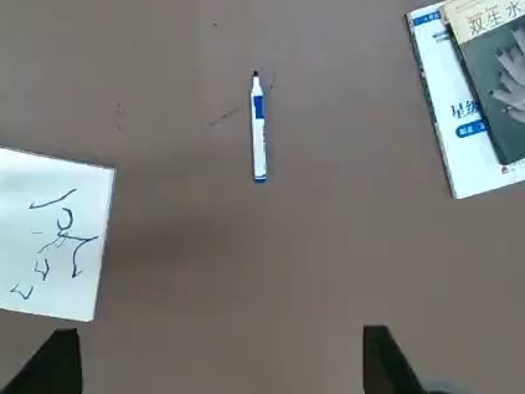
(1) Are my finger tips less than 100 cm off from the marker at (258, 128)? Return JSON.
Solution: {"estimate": true}
